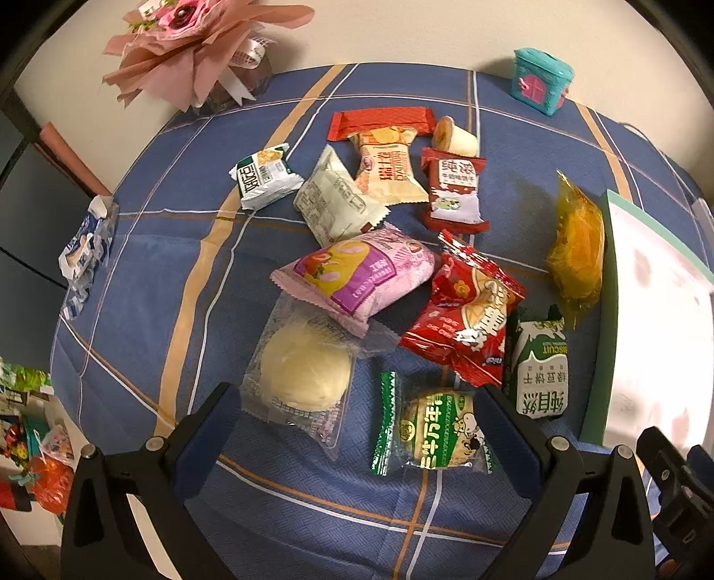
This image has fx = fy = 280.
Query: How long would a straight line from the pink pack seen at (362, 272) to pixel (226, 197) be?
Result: 20.8 centimeters.
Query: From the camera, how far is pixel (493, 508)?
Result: 12.9 centimeters.
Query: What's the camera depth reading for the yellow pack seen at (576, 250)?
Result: 14.3 centimeters.
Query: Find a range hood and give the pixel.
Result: This photo doesn't show any range hood.
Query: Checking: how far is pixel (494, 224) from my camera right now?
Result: 19.7 centimeters.
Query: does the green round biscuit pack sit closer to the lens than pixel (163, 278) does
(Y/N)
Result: Y.
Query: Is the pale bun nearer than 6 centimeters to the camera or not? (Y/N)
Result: N.
